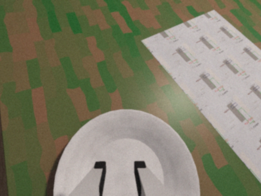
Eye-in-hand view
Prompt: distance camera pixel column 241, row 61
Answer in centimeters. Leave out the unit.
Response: 28.8

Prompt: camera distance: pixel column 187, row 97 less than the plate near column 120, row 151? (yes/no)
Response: no

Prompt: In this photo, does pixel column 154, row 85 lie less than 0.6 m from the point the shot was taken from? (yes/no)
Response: yes

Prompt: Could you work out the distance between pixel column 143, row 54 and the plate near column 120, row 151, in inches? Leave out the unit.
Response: 6.6

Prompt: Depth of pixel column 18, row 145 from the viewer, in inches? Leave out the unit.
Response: 6.7

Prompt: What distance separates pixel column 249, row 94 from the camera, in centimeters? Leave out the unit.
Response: 25.8

